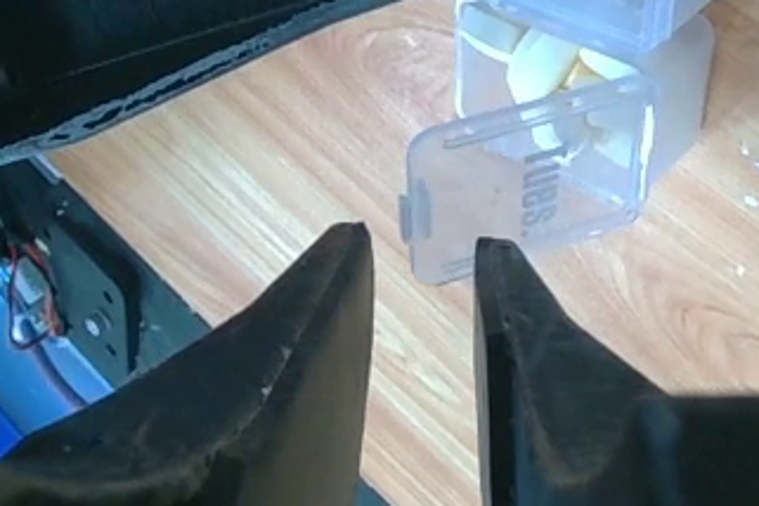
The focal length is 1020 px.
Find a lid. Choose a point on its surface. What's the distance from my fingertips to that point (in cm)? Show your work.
Where the fingertips would meet: at (419, 249), depth ≈ 14.9 cm
Lid: at (530, 169), depth ≈ 15.6 cm
Ahead = object depth - fingertip depth = 15.6 - 14.9 = 0.7 cm
Right of the fingertips ≈ 1.7 cm
Down from the fingertips ≈ -1.1 cm
Distance = sqrt(ahead^2 + right^2 + down^2) = sqrt(0.7^2 + 1.7^2 + (-1.1)^2) = 2.1 cm
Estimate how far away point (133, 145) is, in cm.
33.5
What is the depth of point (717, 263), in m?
0.187
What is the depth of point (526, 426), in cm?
7.7
